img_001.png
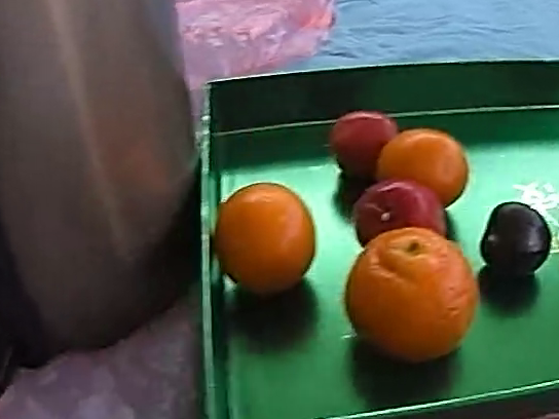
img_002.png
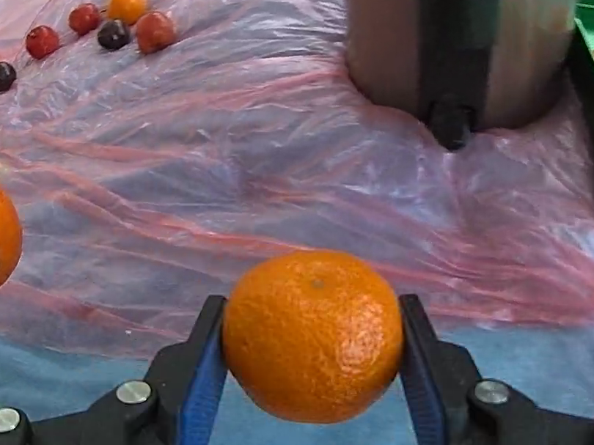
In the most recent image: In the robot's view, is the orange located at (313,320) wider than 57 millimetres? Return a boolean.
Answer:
false
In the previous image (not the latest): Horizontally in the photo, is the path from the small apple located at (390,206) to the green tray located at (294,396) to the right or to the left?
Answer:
left
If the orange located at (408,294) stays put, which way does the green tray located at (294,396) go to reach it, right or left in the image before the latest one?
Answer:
right
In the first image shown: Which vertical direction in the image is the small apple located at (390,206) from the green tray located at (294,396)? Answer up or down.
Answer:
up
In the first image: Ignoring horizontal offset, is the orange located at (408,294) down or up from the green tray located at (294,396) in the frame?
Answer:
up
